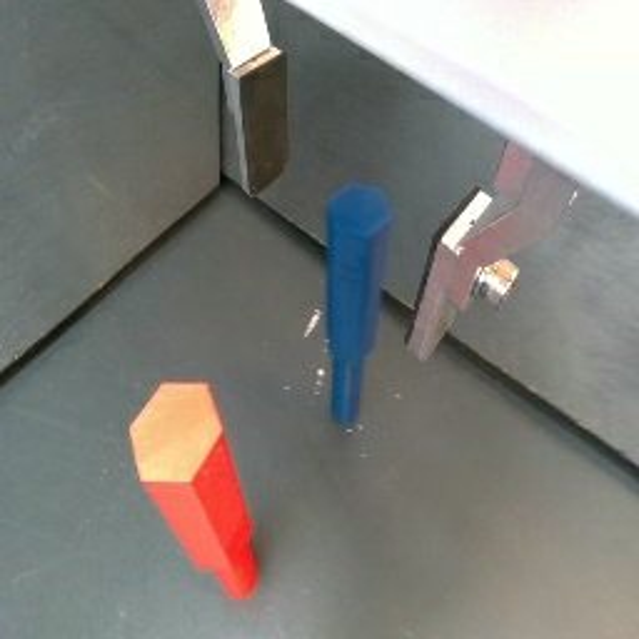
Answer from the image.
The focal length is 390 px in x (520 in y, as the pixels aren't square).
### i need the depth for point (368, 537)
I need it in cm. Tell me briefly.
Maybe 17.8 centimetres.

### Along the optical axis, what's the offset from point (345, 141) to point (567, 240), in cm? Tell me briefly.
About -5.8 centimetres.

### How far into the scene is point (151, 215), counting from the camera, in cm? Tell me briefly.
It's 26.9 centimetres away.

